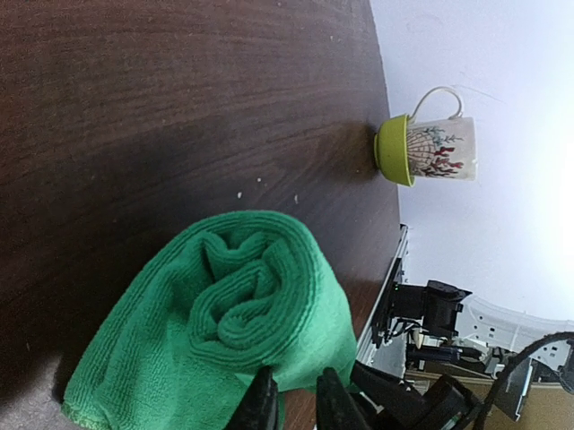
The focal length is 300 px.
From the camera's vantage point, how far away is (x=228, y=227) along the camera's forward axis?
11.1cm

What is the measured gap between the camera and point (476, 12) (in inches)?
15.97

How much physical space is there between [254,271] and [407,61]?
593 mm

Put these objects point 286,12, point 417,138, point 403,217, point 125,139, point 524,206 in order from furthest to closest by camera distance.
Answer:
point 403,217 > point 524,206 > point 417,138 > point 286,12 > point 125,139

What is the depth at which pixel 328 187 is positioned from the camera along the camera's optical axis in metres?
0.287

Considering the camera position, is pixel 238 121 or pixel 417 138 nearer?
pixel 238 121

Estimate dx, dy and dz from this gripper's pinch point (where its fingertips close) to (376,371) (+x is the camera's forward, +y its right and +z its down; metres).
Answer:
(0.109, 0.060, 0.057)

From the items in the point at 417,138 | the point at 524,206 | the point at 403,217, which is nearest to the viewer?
the point at 417,138

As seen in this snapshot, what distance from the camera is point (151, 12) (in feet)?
0.355

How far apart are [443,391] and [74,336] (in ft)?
0.658

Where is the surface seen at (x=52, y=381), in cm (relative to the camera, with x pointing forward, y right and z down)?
(7.9, -9.3, 6.0)

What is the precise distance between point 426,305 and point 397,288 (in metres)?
0.064

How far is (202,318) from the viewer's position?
0.322ft

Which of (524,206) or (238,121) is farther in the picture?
(524,206)

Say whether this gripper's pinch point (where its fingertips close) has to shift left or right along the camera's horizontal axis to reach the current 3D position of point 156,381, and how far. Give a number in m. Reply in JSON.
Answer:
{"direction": "left", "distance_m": 0.058}

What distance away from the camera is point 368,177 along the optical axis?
0.399 meters

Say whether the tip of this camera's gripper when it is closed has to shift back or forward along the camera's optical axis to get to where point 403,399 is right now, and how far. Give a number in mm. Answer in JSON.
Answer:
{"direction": "forward", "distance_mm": 59}

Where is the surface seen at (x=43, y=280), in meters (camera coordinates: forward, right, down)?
(0.081, -0.090, 0.020)

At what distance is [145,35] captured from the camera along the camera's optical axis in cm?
10.9

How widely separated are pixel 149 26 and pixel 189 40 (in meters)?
0.026

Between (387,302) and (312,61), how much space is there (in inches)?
15.85

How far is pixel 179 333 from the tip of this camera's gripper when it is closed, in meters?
0.052

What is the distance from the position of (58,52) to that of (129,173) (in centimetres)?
6.0

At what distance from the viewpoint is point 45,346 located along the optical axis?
79 millimetres

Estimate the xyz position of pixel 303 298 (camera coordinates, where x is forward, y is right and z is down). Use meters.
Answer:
(0.085, 0.003, 0.022)

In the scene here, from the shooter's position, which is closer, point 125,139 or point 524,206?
point 125,139

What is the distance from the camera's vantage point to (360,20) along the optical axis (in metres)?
0.386
